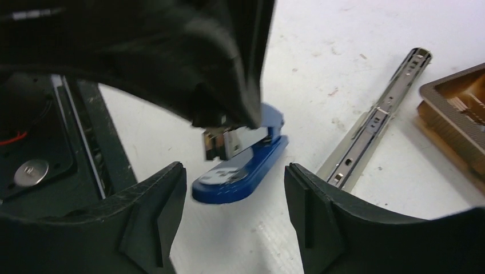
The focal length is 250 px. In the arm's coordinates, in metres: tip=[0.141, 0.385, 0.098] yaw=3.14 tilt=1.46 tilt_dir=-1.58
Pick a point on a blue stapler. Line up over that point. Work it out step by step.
Blue stapler: at (246, 166)
Where the gripper would land: (235, 167)
Error right in the picture ≈ 0.007 m
Error up in the picture ≈ 0.005 m
Picture right, in the arm's axes = (cos(yaw), sin(yaw)) = (cos(3.14), sin(3.14)) = (-1.000, 0.002)
Picture up, in the arm's axes = (-sin(yaw), cos(yaw)) = (-0.002, -1.000)
Move = error right · picture right + error up · picture up = 0.007 · (-1.000, 0.002) + 0.005 · (-0.002, -1.000) = (-0.007, -0.005) m
New position = tip + move = (0.141, 0.385) + (-0.007, -0.005) = (0.134, 0.380) m
Distance to move = √((-0.007)² + (-0.005)²) = 0.009 m
Lined up before the move (within 0.02 m)? 0.009 < 0.02, so yes
